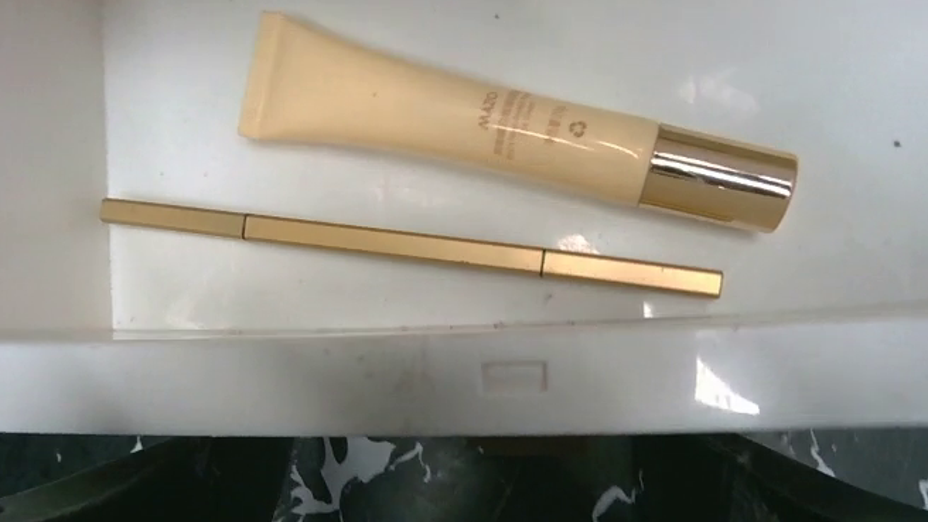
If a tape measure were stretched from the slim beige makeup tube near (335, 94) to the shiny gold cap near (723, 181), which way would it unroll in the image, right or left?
right
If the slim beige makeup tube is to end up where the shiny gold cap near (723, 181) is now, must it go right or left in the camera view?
right
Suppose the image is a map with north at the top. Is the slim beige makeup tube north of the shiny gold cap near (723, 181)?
yes
